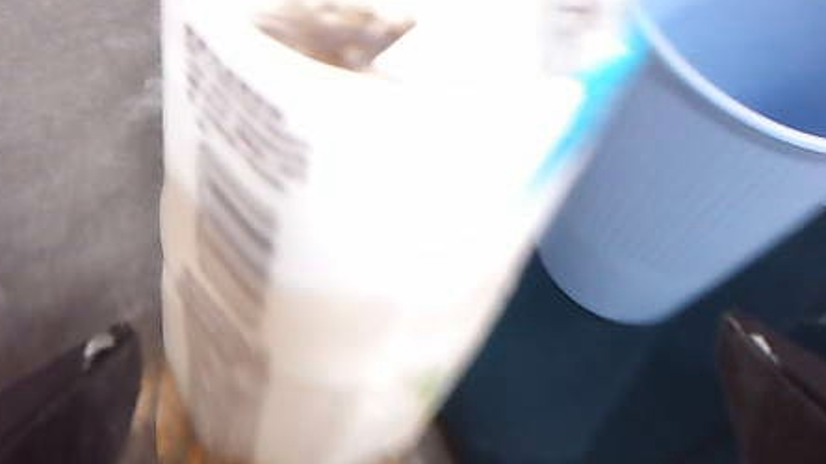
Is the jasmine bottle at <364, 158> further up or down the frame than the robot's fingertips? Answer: Up.
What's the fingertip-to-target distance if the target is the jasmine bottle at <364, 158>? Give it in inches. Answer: 1.6 in.
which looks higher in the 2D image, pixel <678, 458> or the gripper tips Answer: The gripper tips.
